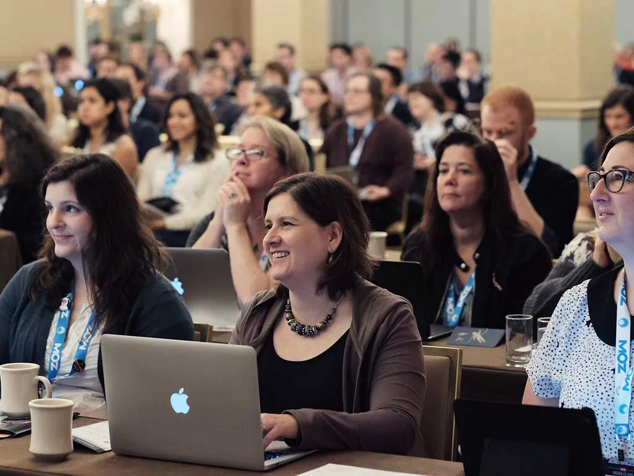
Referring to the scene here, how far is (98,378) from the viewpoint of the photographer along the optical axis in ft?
9.65

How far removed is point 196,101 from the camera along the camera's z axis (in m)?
6.43

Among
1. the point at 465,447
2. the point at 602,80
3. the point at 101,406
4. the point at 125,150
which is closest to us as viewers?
the point at 465,447

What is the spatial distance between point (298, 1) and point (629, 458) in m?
12.3

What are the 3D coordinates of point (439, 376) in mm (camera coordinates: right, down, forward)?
(296, 333, 2648)

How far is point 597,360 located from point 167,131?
15.2ft

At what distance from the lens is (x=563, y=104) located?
7879mm

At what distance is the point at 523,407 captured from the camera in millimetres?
1842

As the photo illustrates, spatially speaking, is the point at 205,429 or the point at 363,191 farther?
the point at 363,191

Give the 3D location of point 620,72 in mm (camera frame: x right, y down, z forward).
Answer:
(4146, -2257, 15055)

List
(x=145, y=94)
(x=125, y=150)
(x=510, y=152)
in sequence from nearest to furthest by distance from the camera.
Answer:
(x=510, y=152) < (x=125, y=150) < (x=145, y=94)

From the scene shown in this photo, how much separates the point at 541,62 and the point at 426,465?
6.18 metres

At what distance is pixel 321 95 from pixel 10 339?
20.5 feet

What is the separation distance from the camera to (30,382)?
2.44 metres

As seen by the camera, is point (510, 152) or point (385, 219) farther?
point (385, 219)

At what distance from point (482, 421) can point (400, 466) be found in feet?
0.92

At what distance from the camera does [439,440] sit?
265cm

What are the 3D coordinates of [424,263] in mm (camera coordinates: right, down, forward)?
(375, 90, 3842)

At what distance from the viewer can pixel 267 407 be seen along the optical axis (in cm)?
255

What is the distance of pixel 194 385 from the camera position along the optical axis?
2100 millimetres

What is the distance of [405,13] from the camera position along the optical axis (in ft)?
66.3

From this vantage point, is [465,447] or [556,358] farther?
[556,358]

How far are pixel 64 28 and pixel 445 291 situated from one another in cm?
1347
